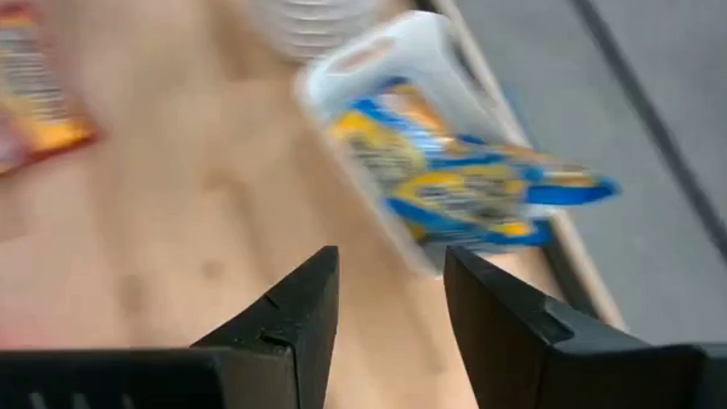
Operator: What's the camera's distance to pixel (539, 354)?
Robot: 2.4 in
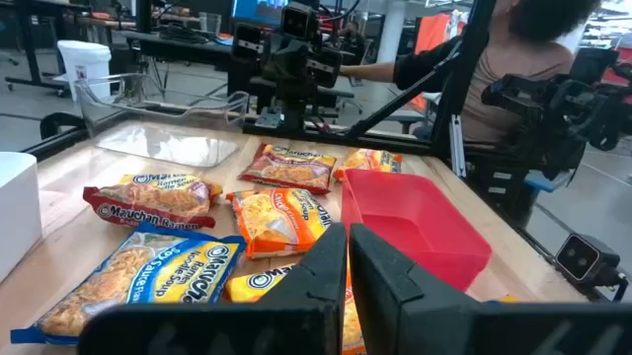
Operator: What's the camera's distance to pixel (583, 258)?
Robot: 14.7 in
